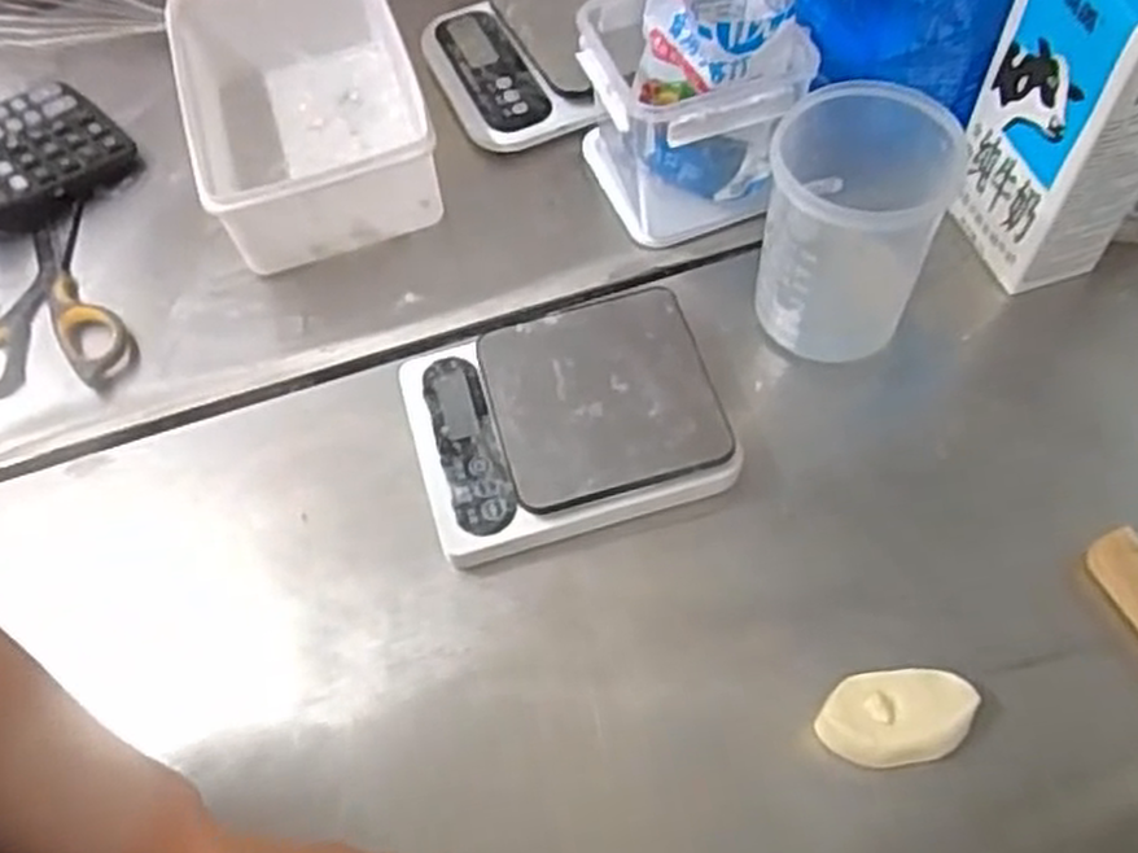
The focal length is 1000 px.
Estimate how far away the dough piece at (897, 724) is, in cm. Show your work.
Edges: (813, 724), (979, 706)
Physical size ~ 8.3 cm
Size in pixels = sqrt((979 - 813)**2 + (724 - 706)**2) = 167 px
Depth = focal length * physical size / size in pixels = 1000 * 8.3 / 167 = 49.7 cm
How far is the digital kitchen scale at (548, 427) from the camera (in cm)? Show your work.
Edges: (420, 472), (714, 386)
Physical size ~ 17.8 cm
Size in pixels = sqrt((714 - 420)**2 + (472 - 386)**2) = 306 px
Depth = focal length * physical size / size in pixels = 1000 * 17.8 / 306 = 58.2 cm
